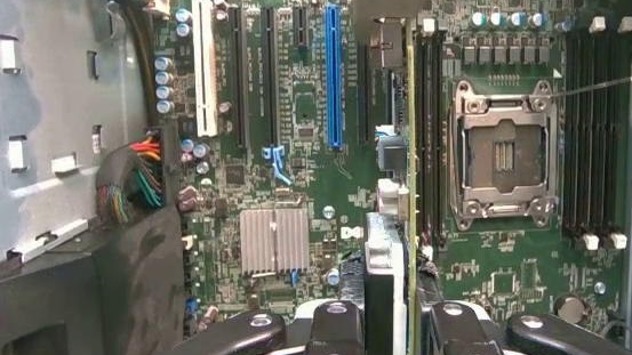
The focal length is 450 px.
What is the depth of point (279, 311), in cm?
31.0
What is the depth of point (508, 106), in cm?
30.6
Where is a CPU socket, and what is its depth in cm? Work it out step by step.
Position in the image: (504, 136)
Endpoints: (504, 95), (504, 217)
Size in pixels = 217 − 95 = 122 px
True size ≈ 8.4 cm
Depth = focal length × true size ÷ size in pixels = 450 × 8.4 ÷ 122 = 31.0 cm
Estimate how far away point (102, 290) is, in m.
0.19
